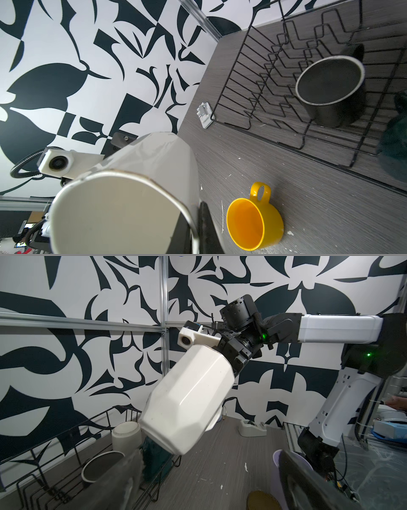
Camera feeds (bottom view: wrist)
Q: Distance of the teal mug at pixel (154, 460) from the lens? (in centimetres) Just the number.
A: 37.2
Q: Distance of the faceted white mug at pixel (126, 438) from the lens? (in centimetres) Just the number.
A: 43.0
Q: Distance of point (232, 318) from the lens? (in centimetres) Just the number.
A: 29.3
Q: Distance of point (307, 339) from the lens? (in centimetres) Just the number.
A: 30.1
Q: Distance of point (256, 372) from the lens? (in centimetres) Just the number.
A: 73.7
